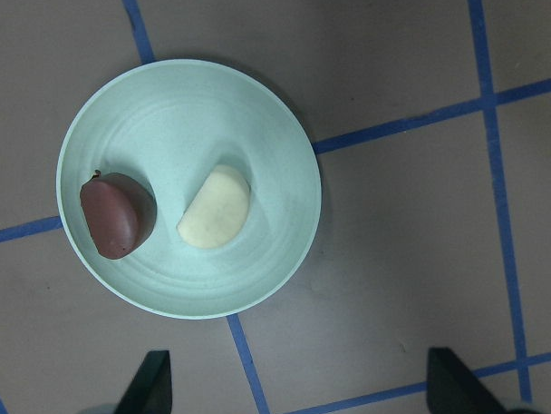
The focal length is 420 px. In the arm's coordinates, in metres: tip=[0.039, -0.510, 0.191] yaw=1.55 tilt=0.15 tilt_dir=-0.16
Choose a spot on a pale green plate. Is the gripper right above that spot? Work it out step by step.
Pale green plate: pixel (169, 120)
Where the gripper would land: (283, 222)
Error right in the picture ≈ -0.089 m
Error up in the picture ≈ 0.081 m
Picture right, in the arm's axes = (cos(yaw), sin(yaw)) = (cos(1.55), sin(1.55)) = (0.021, 1.000)
Picture up, in the arm's axes = (-sin(yaw), cos(yaw)) = (-1.000, 0.021)
Move = error right * picture right + error up * picture up = -0.089 * (0.021, 1.000) + 0.081 * (-1.000, 0.021) = (-0.083, -0.087) m
New position = tip + move = (0.039, -0.510) + (-0.083, -0.087) = (-0.044, -0.597) m
Distance to move = sqrt((-0.083)^2 + (-0.087)^2) = 0.120 m
Lined up (within 0.02 m)? 0.120 >= 0.02, so no
